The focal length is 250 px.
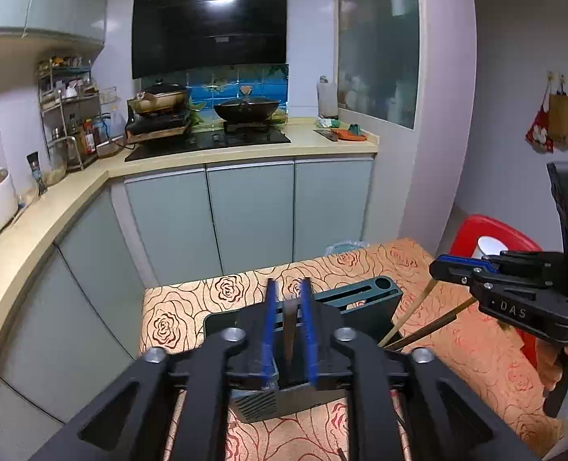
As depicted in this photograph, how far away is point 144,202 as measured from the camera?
0.95 m

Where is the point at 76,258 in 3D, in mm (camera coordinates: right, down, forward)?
(-661, 94, 598)

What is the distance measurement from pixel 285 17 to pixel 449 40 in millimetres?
861

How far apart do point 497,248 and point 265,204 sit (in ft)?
3.08

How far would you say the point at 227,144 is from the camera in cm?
101.1

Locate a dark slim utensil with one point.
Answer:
(289, 334)

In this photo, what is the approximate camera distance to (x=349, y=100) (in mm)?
1237

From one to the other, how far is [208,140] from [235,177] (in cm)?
25.5

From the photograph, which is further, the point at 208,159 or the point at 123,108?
the point at 123,108

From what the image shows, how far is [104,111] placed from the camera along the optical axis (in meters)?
1.09

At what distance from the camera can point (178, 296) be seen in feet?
1.48

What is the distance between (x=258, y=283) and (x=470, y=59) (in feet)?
3.66

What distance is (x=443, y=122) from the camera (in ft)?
2.45

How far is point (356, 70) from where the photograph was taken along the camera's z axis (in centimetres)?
109.0

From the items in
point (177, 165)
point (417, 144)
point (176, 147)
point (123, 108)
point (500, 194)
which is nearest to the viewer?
point (417, 144)

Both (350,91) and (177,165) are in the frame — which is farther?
(350,91)

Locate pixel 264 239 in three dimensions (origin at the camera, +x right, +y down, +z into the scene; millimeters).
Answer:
(-94, 43, 1193)

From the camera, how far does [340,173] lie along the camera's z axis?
3.563ft
